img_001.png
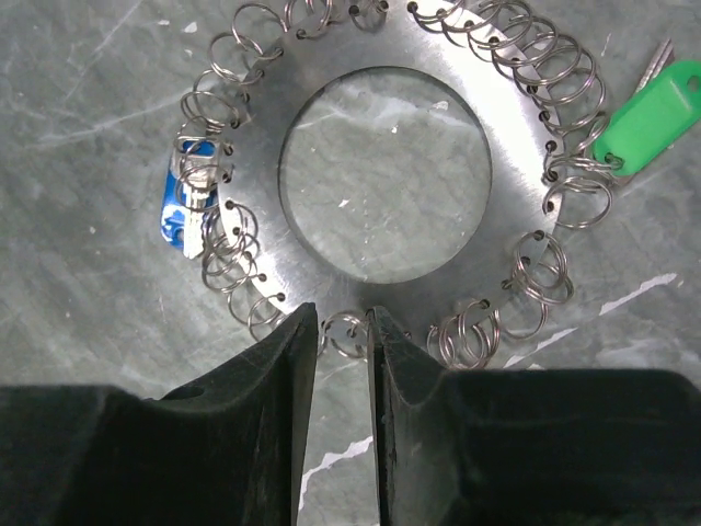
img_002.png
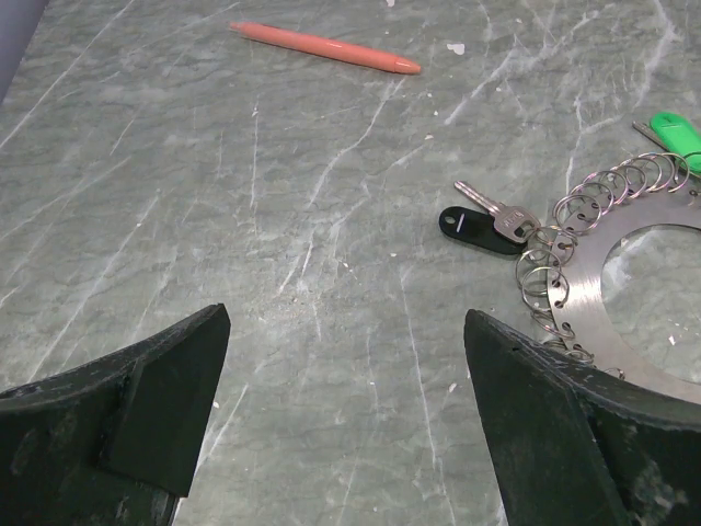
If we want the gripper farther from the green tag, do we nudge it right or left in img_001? left
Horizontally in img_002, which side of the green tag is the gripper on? left
